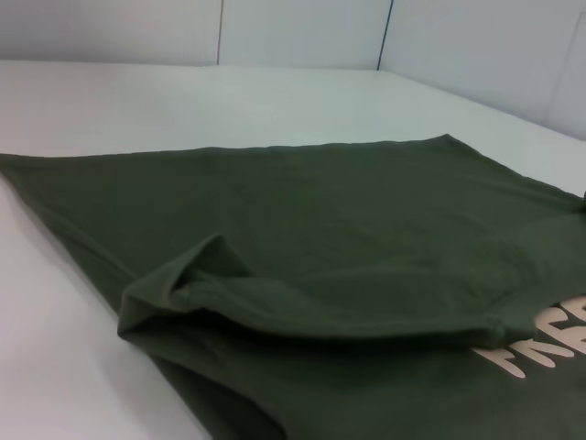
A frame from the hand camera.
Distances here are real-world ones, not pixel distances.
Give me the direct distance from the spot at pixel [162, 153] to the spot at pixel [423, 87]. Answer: Going straight from the spot at pixel [162, 153] to the spot at pixel [423, 87] covers 27.2 inches.
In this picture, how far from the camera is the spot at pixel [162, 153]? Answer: Measured from the camera, the spot at pixel [162, 153] is 21.1 inches away.
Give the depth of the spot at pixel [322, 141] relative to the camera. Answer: In camera coordinates, the spot at pixel [322, 141] has a depth of 25.9 inches.
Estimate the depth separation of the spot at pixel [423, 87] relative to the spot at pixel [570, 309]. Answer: The spot at pixel [423, 87] sits deeper in the scene than the spot at pixel [570, 309], by 27.7 inches.
